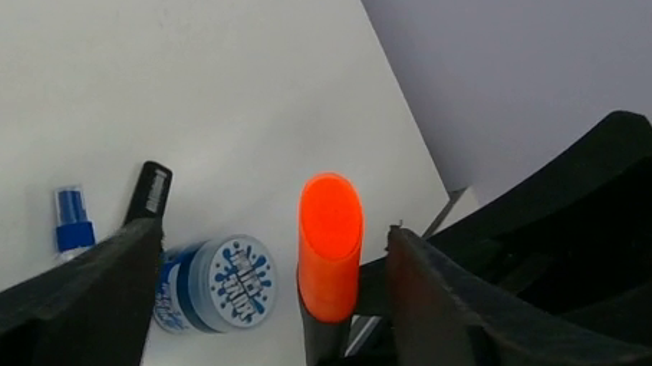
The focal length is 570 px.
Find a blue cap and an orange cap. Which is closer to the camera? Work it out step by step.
Blue cap: at (73, 226), depth ≈ 34.6 cm
Orange cap: at (329, 203), depth ≈ 13.8 cm
Depths: 13.8 < 34.6
Closer: orange cap
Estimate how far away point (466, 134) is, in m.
0.748
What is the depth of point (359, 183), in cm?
60.9
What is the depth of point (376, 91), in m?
0.676
